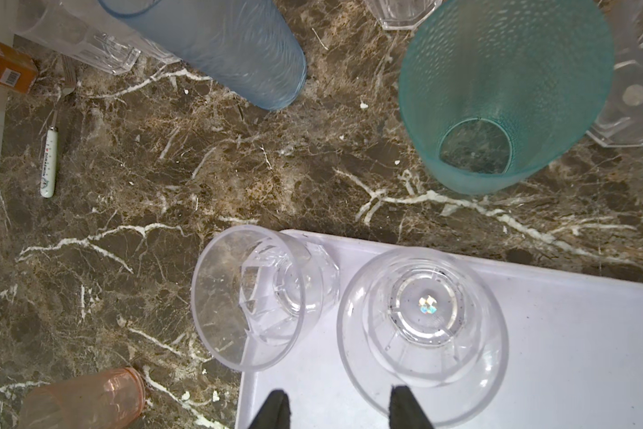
<question>Which way should the end effector shift to line up with the teal tumbler near (x=497, y=107), left or right?</question>
<answer>Going by the photo, right.</answer>
<question>Do I correct left or right to get aligned with the blue tumbler near (x=207, y=12)?</question>
<answer>Left for the blue tumbler near (x=207, y=12).</answer>
<question>Is the tray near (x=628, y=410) at a distance of less than 100 mm from the tips of the gripper fingers? Reply YES or NO.</question>
<answer>NO</answer>
